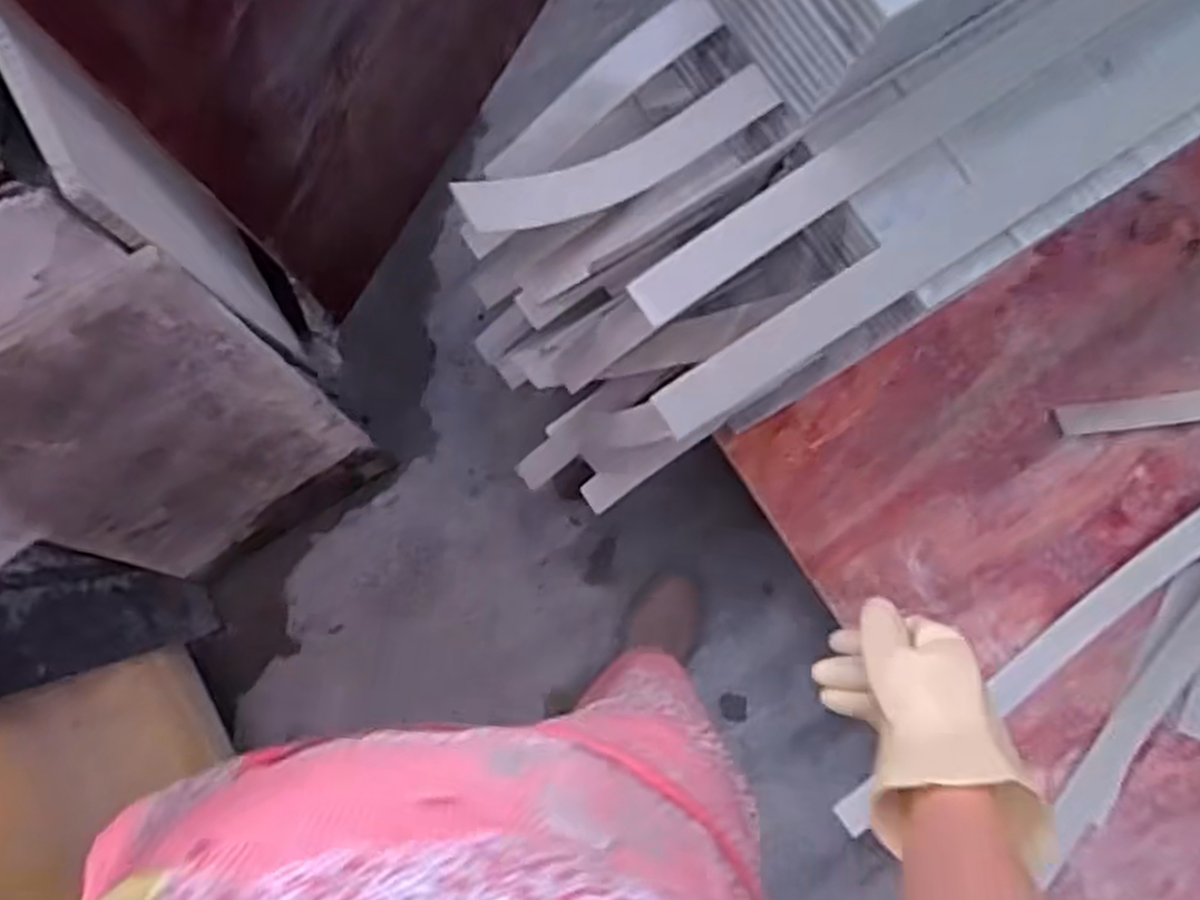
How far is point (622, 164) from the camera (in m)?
0.603
